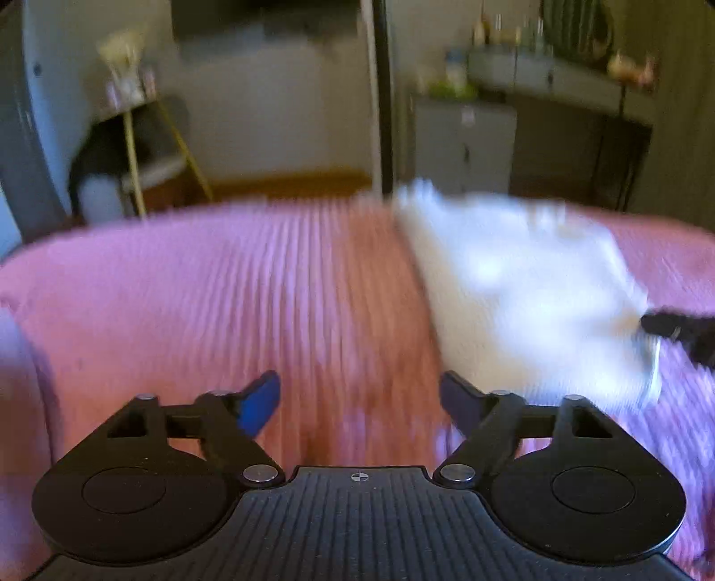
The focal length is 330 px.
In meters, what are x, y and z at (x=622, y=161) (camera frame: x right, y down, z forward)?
(1.349, -0.694, 1.218)

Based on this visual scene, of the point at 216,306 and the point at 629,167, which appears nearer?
the point at 216,306

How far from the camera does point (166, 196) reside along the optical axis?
157.2cm

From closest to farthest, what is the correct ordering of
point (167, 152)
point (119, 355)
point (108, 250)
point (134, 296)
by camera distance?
1. point (119, 355)
2. point (134, 296)
3. point (108, 250)
4. point (167, 152)

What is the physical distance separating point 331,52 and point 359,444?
5.464ft

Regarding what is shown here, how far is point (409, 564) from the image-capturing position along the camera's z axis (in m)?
0.039

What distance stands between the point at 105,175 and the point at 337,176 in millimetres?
1303

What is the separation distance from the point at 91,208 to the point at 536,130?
2414 mm

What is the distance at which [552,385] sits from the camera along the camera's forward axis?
6.50 inches

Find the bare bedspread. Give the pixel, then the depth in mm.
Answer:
(201, 291), 301 mm

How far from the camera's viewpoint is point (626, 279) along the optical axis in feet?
0.702

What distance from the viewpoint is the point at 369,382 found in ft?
0.703

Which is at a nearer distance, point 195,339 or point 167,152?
point 195,339

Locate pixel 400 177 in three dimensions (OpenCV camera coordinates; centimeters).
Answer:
(18.2, -53.5, 143.2)

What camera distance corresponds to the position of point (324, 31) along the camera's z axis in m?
1.205

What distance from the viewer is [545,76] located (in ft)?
2.953

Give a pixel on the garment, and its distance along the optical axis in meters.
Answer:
(527, 286), 0.213 meters

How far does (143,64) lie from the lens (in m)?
1.056

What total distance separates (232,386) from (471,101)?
1257 mm
